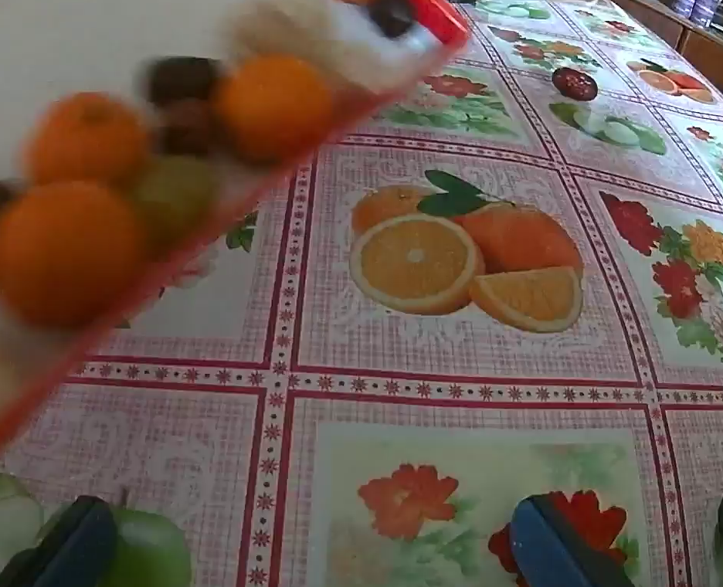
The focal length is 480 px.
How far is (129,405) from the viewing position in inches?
4.68

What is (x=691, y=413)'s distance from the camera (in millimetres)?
133

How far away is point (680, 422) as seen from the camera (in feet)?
0.428

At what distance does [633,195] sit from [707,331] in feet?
0.268

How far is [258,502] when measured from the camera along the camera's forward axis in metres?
0.106

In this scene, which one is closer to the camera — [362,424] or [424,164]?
[362,424]

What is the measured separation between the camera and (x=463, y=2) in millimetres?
414

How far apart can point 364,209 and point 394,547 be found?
120mm

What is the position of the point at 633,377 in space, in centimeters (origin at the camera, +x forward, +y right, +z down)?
(14.1, 9.3, 2.5)

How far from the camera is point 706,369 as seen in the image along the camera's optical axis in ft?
0.478

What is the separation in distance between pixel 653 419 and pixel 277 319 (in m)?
0.126

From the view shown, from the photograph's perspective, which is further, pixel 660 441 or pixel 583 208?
pixel 583 208

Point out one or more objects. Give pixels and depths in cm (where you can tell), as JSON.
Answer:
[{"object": "fruits", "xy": [72, 201]}, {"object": "table", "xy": [473, 371], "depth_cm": 13.7}]

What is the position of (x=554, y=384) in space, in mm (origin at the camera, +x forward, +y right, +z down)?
(136, 60, 26)

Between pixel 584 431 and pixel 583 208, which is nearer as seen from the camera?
pixel 584 431

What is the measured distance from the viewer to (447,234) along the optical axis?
0.568 ft

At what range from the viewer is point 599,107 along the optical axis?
276mm

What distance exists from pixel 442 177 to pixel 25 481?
188 millimetres
